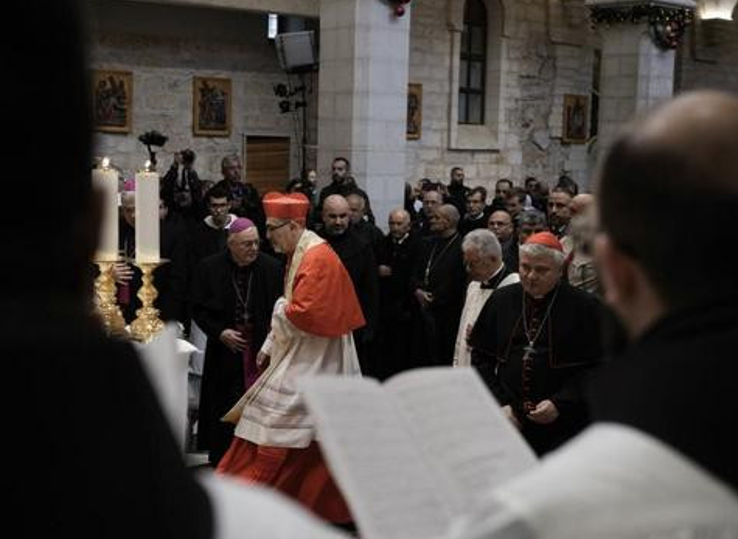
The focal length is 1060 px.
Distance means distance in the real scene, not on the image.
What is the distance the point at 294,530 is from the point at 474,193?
993 cm

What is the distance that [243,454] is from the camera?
5712 mm

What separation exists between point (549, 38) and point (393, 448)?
16859 mm

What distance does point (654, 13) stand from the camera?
1259 centimetres

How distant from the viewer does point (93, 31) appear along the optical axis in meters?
12.6

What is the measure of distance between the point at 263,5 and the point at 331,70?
4.57 metres

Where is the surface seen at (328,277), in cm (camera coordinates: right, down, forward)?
(-21, 4, 550)

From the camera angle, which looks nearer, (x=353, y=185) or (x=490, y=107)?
(x=353, y=185)

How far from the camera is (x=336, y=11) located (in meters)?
9.91

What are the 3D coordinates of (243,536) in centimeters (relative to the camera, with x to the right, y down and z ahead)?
(-9, 20, 78)

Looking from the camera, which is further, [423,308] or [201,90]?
[201,90]

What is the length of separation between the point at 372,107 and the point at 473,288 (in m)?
4.14

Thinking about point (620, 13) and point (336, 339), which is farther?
point (620, 13)

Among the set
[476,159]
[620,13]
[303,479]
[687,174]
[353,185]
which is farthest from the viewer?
[476,159]

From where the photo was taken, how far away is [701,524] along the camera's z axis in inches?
45.7

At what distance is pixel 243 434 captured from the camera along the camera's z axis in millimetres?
5586

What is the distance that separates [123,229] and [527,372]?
3.55 m

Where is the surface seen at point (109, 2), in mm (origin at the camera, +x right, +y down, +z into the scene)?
(-3202, -3297, 13092)

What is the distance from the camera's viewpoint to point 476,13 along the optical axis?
669 inches

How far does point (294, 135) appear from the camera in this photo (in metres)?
15.2

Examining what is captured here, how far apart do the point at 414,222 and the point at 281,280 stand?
427 cm

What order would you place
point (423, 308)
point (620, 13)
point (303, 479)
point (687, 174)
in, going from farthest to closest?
point (620, 13) > point (423, 308) > point (303, 479) > point (687, 174)

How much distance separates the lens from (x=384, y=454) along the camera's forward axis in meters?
1.48
